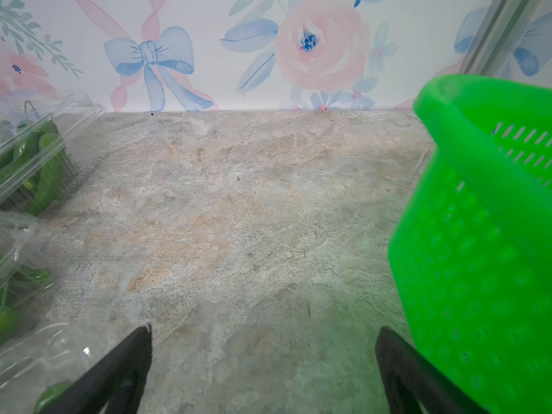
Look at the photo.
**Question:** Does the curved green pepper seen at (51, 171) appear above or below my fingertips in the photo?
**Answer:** above

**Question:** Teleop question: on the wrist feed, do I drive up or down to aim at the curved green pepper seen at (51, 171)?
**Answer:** up

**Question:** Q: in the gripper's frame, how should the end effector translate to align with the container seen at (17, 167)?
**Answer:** left 23.1 centimetres / up 2.3 centimetres

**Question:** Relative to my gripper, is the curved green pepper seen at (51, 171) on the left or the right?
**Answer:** left

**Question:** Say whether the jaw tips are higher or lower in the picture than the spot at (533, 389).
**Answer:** higher

